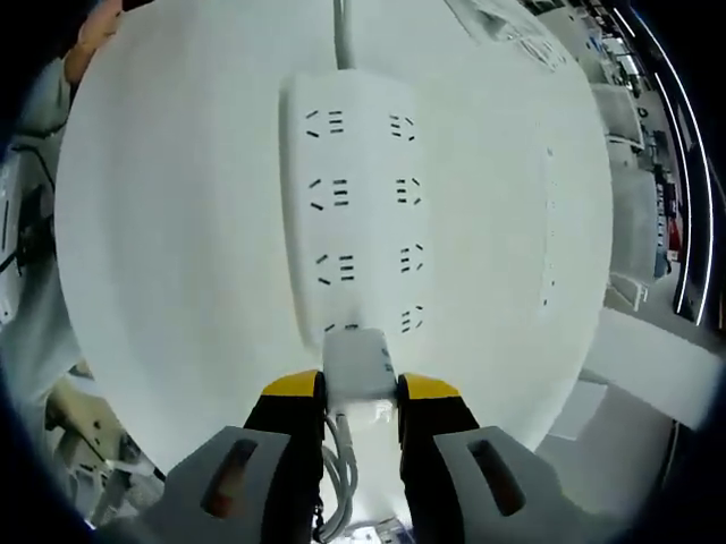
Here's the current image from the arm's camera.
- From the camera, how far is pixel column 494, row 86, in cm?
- I'd say 18.8 centimetres.
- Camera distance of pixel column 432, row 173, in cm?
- Pixel column 432, row 173 sits about 18.3 centimetres away.
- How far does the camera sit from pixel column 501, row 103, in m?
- Roughly 0.195 metres.
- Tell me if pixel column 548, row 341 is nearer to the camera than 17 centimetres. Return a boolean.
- False
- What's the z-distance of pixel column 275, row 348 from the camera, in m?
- The depth is 0.169 metres.
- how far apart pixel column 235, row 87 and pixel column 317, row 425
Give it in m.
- ~0.206 metres
